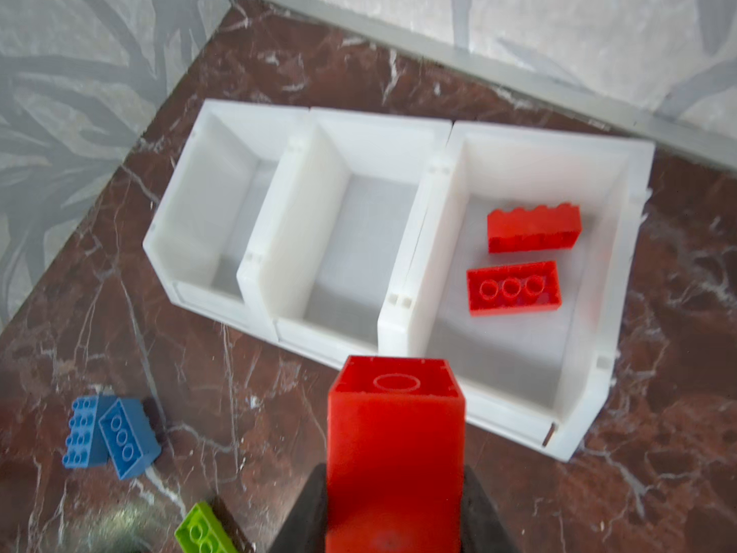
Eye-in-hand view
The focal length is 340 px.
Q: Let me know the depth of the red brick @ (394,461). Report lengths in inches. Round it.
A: 3 in
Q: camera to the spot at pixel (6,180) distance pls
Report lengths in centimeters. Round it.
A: 48 cm
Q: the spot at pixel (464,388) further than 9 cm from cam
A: yes
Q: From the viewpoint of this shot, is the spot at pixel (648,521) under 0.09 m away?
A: no
